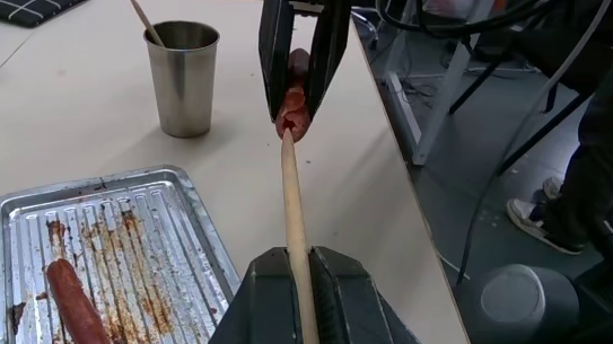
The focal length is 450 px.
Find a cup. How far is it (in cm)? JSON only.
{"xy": [184, 77], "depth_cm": 38.4}
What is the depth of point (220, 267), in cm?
29.6
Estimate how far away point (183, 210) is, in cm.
33.8
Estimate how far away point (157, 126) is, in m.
0.432
